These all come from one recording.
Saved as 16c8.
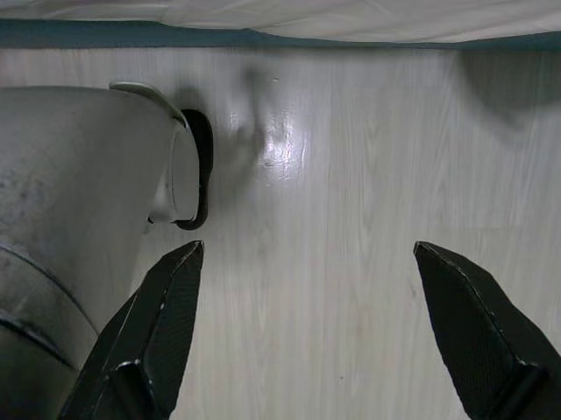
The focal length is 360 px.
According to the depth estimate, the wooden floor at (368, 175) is 638 millimeters from the camera.
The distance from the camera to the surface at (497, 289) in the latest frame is 83 millimeters.
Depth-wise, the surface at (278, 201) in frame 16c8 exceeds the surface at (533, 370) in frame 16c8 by 573 millimeters.
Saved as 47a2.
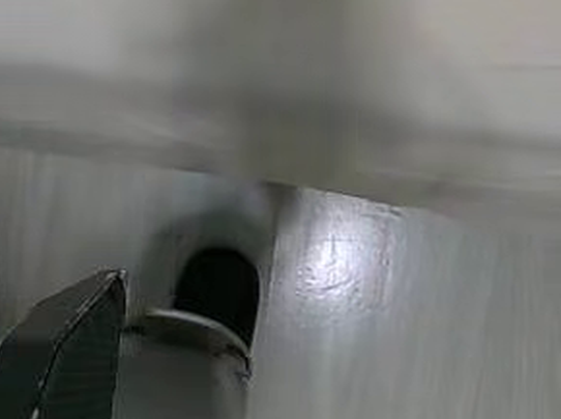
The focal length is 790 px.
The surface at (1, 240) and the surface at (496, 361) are 457 millimeters apart.
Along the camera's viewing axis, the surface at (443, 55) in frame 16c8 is 603 millimeters out.
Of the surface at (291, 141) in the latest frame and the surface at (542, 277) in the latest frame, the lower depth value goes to the surface at (291, 141) in the latest frame.
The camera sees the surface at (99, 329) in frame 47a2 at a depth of 98 millimeters.
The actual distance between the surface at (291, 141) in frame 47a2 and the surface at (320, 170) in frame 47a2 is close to 15 millimeters.
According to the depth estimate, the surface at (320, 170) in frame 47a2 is 270 millimeters from the camera.
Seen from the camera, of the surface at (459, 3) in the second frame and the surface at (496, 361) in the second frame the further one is the surface at (496, 361) in the second frame.
